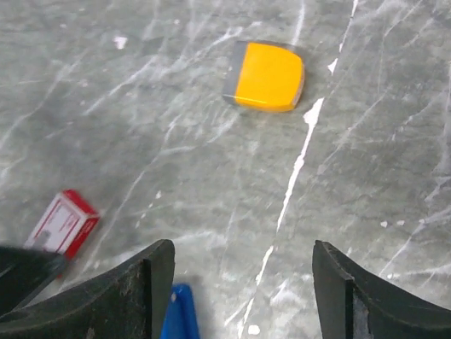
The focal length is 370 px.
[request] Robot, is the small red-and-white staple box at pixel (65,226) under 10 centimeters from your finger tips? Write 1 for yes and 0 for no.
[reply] 0
